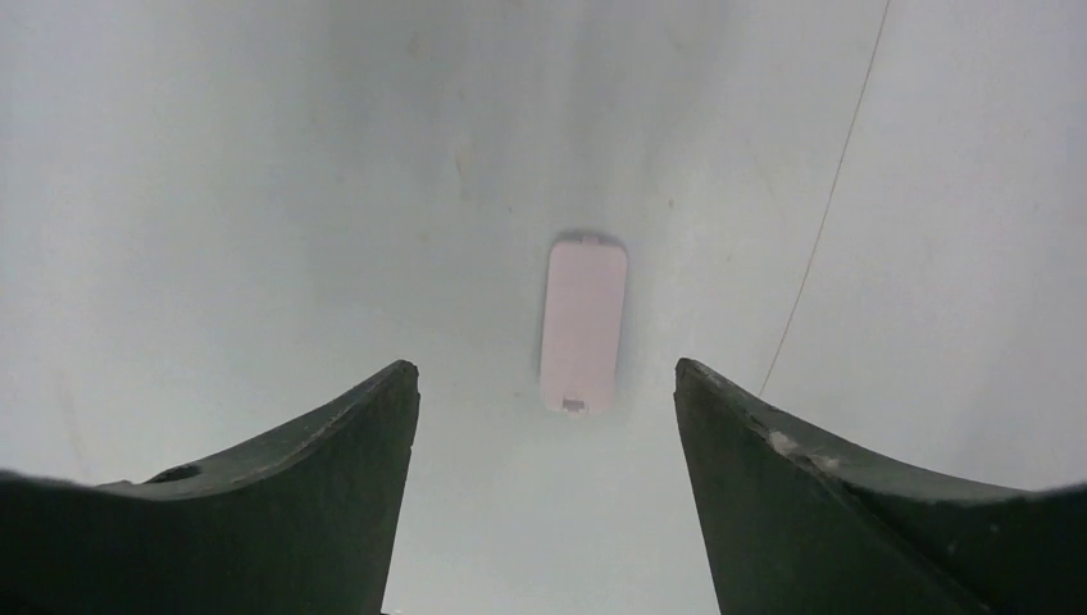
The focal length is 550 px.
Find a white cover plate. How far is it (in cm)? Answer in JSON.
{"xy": [583, 320], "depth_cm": 19.9}
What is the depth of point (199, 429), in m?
0.210
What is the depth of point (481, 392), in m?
0.206
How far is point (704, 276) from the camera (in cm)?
19.6
